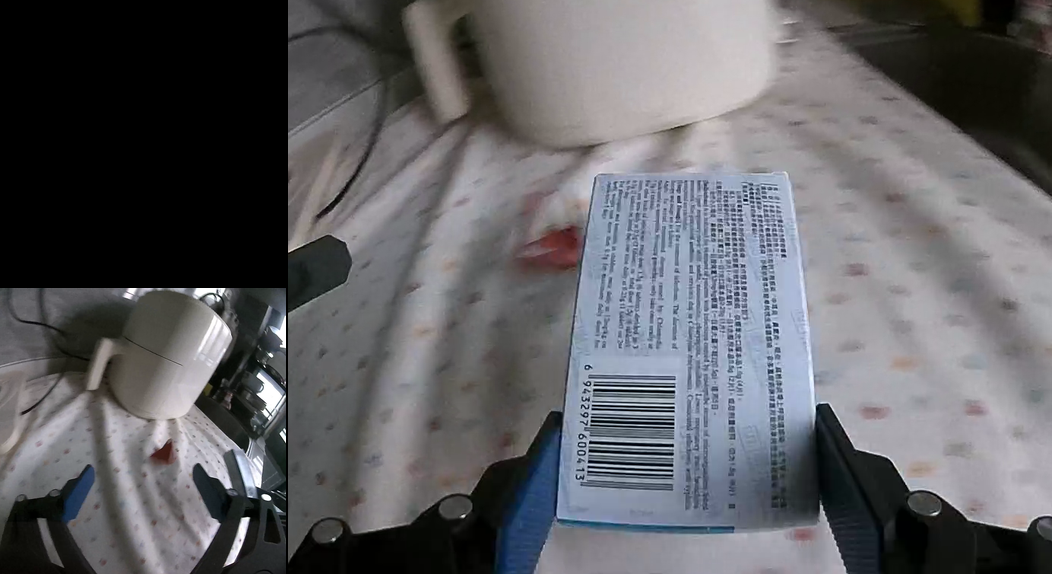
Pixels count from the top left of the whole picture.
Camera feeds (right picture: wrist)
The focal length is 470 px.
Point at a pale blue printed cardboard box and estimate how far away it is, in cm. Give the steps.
Pixel: (690, 352)
Opposite edges: (570, 351), (810, 351)
Size in the image = 810 − 570 = 240 px
Physical size ≈ 6.1 cm
Depth = focal length × physical size / size in the image = 470 × 6.1 / 240 = 11.9 cm
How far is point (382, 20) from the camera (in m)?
0.344
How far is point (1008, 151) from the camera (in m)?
0.448
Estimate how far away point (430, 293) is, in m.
0.239
